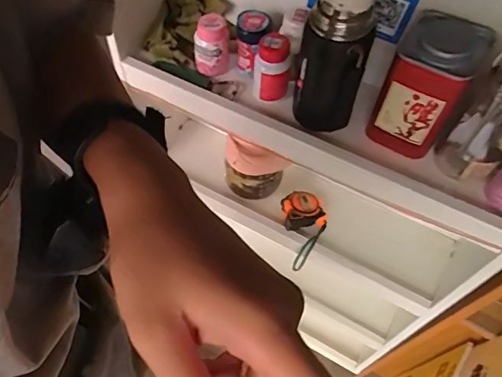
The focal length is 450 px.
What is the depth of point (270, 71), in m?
0.590
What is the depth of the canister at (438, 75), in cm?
53.3
